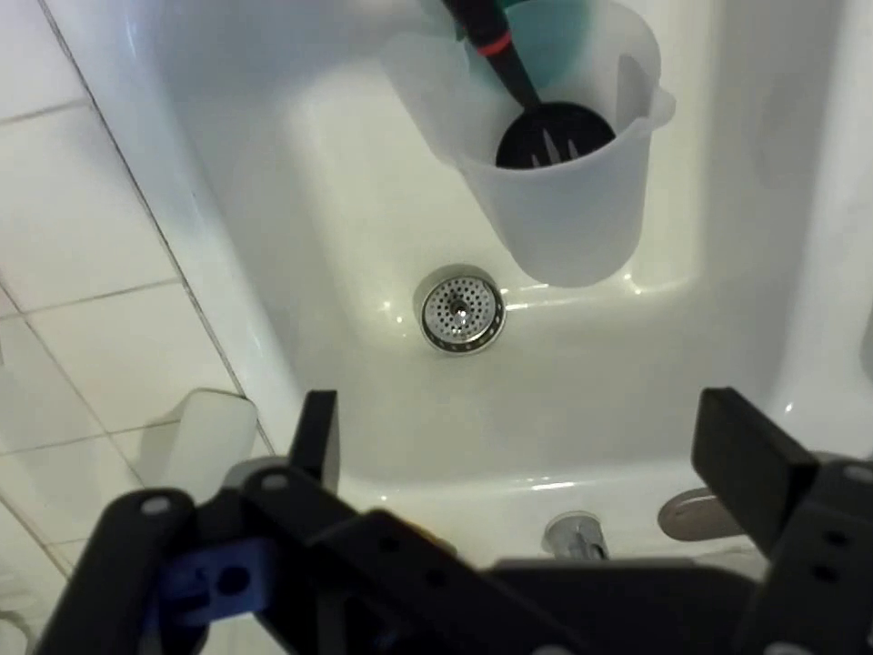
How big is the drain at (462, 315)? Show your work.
Physical span ≈ 8.4 cm
Endpoints: (458, 266), (466, 353)
Span in the image = √((466 - 458)² + (353 - 266)²) = 87 px
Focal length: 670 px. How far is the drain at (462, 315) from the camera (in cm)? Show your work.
Distance = focal length · physical span / span in the image = 670 · 8.4 / 87 = 64.7 cm
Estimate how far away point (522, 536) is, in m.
0.559
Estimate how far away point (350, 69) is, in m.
0.520
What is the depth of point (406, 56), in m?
0.515
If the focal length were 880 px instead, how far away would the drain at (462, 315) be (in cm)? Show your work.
Distance = focal length · physical span / span in the image = 880 · 8.4 / 87 = 85.0 cm
